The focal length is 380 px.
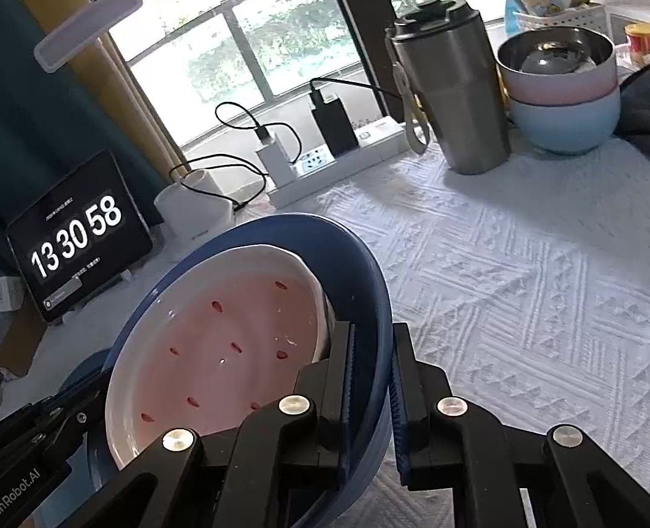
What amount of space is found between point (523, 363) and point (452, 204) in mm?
177

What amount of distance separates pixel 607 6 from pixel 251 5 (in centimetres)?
209.1

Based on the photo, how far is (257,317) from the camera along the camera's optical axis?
18.9cm

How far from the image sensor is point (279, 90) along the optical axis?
191.0 cm

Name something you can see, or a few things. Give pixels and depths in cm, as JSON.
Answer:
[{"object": "steel tumbler", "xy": [454, 90], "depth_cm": 29.0}]

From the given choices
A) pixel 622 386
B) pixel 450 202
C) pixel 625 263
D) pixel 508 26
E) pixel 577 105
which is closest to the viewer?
pixel 622 386

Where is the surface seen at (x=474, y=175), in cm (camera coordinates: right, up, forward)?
(14.7, 8.7, 34.6)

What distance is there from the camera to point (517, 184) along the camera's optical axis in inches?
12.04

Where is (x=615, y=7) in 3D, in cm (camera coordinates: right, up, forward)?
(168.5, 150.1, 133.0)

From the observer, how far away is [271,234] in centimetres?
18.7

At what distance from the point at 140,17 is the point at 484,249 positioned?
2.126 m

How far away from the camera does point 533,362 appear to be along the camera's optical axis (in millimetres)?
193

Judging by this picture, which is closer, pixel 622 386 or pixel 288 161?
pixel 622 386

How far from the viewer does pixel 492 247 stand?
27.2 cm

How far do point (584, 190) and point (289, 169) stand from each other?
1.065ft

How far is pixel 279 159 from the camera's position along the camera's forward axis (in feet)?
1.420

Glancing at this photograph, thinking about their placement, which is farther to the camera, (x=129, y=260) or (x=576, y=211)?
(x=129, y=260)

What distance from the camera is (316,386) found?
0.304 ft
